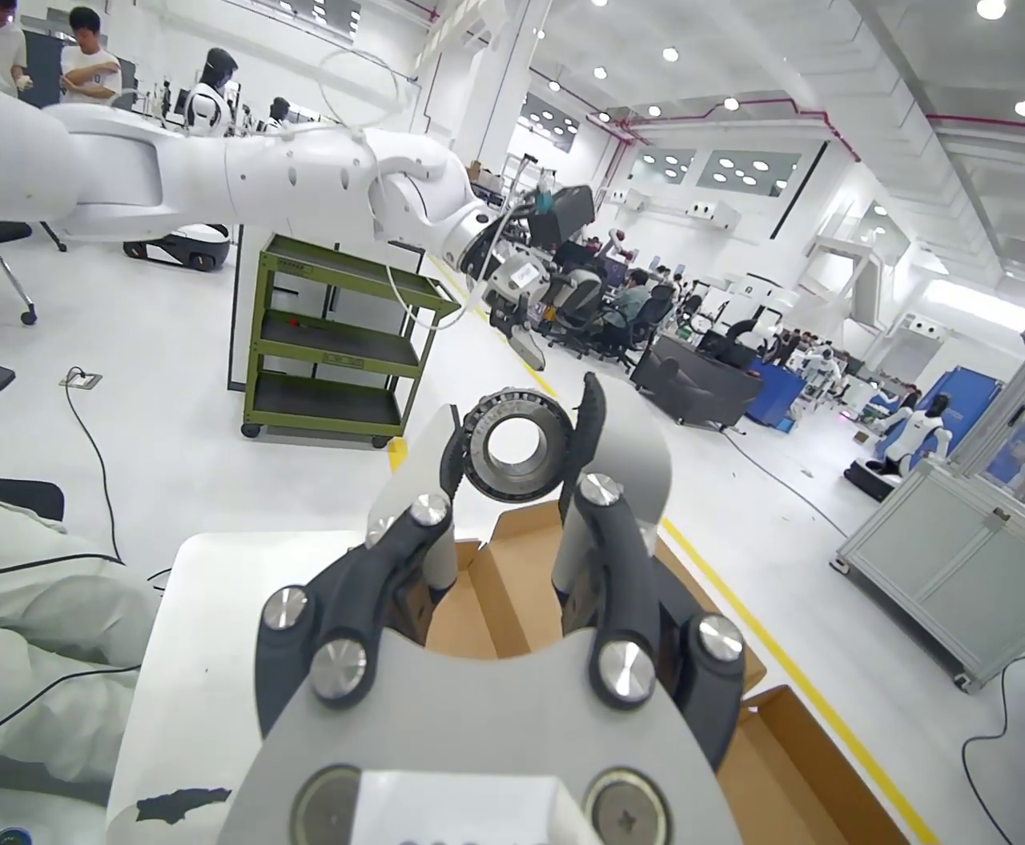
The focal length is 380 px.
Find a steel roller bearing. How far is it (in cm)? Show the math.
Pixel: (528, 479)
Opposite edges: (511, 502), (522, 389)
Size in the image = √((522 − 511)² + (502 − 389)²) = 114 px
Physical size ≈ 3.7 cm
Distance = focal length × physical size / size in the image = 380 × 3.7 / 114 = 12.3 cm
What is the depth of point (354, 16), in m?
5.177
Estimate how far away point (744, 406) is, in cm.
330.0
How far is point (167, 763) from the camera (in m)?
0.328
